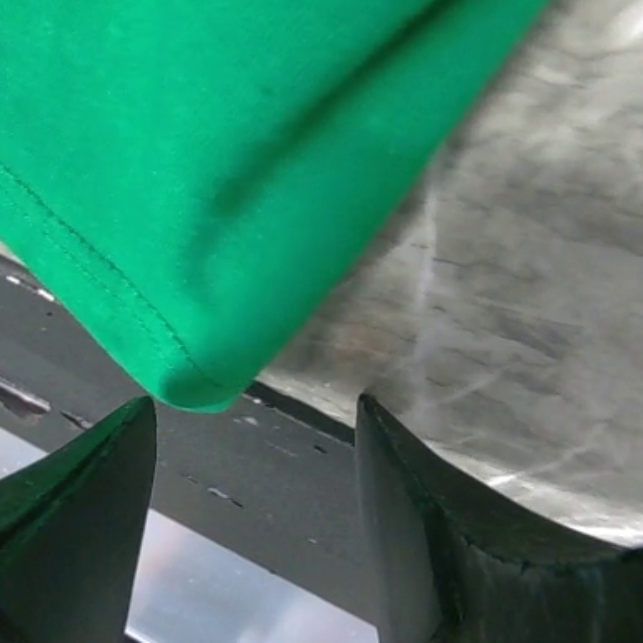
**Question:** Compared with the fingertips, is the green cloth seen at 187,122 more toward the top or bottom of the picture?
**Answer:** top

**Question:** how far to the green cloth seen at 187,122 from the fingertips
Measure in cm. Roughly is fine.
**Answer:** 7 cm

